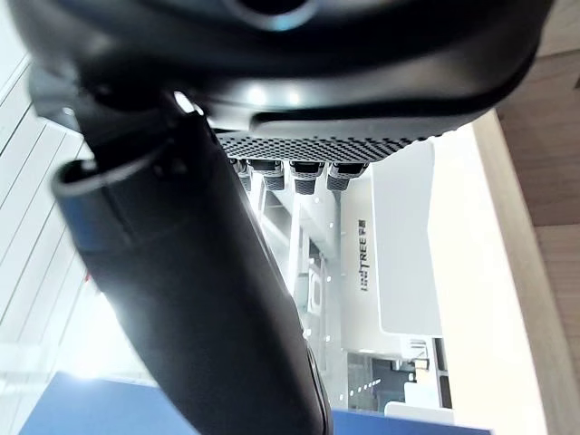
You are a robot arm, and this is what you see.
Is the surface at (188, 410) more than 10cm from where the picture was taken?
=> No
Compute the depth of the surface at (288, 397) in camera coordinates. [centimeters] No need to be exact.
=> Depth: 7cm.
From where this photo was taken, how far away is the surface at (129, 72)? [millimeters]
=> Looks like 45mm.
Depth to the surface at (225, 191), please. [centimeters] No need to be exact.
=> About 5cm.
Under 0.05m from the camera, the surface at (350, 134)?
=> No
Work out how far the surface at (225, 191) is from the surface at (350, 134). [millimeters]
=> approx 35mm
